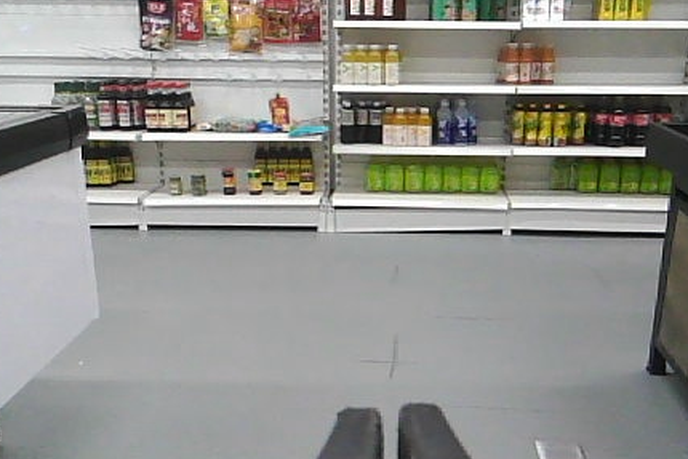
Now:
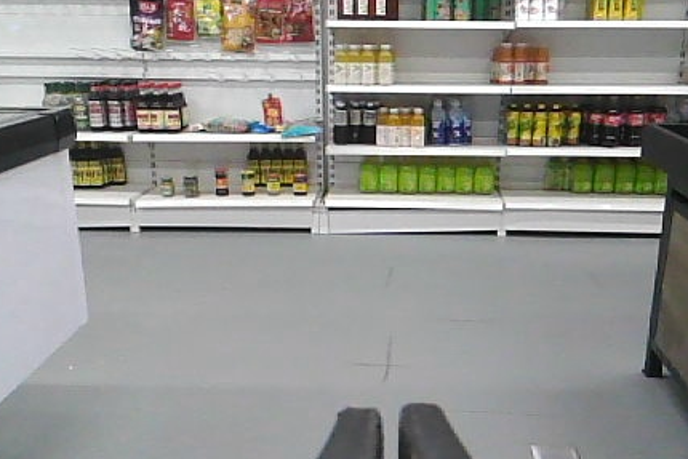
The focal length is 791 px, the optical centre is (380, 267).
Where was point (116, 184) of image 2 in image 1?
[124, 183]
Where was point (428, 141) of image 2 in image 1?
[434, 141]
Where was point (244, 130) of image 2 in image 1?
[251, 129]
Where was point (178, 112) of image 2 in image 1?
[186, 112]
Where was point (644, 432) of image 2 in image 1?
[647, 429]
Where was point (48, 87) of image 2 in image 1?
[58, 86]
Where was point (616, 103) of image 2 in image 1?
[622, 103]
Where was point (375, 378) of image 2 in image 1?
[380, 374]
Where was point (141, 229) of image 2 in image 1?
[149, 227]
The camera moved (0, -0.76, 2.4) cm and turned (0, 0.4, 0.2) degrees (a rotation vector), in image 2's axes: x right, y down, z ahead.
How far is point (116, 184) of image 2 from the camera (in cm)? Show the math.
Same point in image 1: (124, 183)
Lens distortion: small
With the camera's turn undone = (124, 183) rotated by (0, -0.4, -0.2) degrees = (118, 184)
Shift in x = 118 - 116 = 2 px, too small to triangulate
Depth ~ 420.4 cm
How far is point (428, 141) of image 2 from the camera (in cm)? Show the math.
Same point in image 1: (434, 141)
Lens distortion: small
With the camera's turn undone = (434, 141) rotated by (0, -0.4, -0.2) degrees = (428, 141)
Shift in x = 428 - 428 = 0 px, too small to triangulate
Depth ~ 398.6 cm
